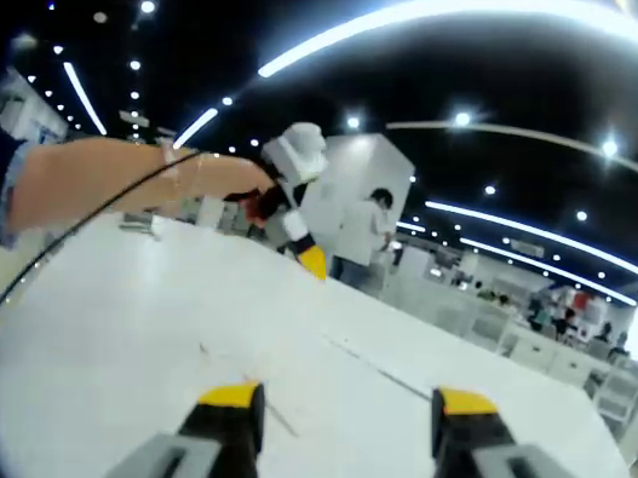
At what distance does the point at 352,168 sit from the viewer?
9.595 feet

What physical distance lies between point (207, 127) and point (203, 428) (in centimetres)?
517.4

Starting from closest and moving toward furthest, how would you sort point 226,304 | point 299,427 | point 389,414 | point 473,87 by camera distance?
point 299,427
point 389,414
point 226,304
point 473,87

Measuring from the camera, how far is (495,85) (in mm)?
1605

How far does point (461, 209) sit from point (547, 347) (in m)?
3.366

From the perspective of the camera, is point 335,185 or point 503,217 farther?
point 503,217

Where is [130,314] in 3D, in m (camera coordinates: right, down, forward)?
(-0.280, 0.098, 0.287)

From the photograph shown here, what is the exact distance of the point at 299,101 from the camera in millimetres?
3014

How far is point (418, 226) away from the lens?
4782mm

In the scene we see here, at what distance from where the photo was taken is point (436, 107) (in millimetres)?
2285

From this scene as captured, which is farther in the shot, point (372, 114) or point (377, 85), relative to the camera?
point (372, 114)

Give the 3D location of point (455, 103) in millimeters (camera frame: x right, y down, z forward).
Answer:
(1356, -1462, 2104)

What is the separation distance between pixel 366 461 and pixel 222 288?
0.482 m

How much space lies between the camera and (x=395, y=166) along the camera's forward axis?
307.7 cm

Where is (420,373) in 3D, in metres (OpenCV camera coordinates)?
(0.181, 0.240, 0.387)

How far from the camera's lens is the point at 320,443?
0.590ft

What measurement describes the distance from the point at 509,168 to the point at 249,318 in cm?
387.5

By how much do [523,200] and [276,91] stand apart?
4.154 m

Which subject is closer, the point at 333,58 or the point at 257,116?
the point at 333,58

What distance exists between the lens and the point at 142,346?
23.2cm

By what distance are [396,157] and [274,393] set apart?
127.99 inches

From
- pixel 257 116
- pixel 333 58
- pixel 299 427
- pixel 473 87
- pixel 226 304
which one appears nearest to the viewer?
pixel 299 427

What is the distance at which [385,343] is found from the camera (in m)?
0.504
